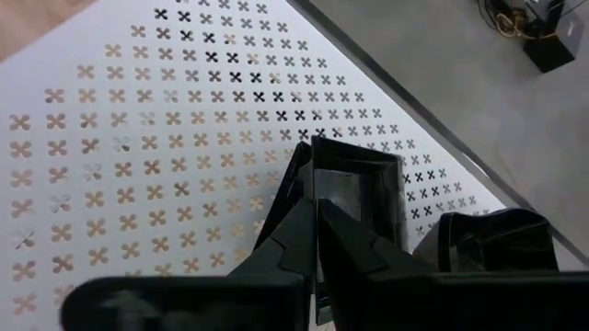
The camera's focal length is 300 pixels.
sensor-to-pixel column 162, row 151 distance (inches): 5.4
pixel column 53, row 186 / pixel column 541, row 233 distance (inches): 9.9
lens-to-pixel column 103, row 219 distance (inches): 4.8
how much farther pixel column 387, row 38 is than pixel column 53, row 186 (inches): 64.2
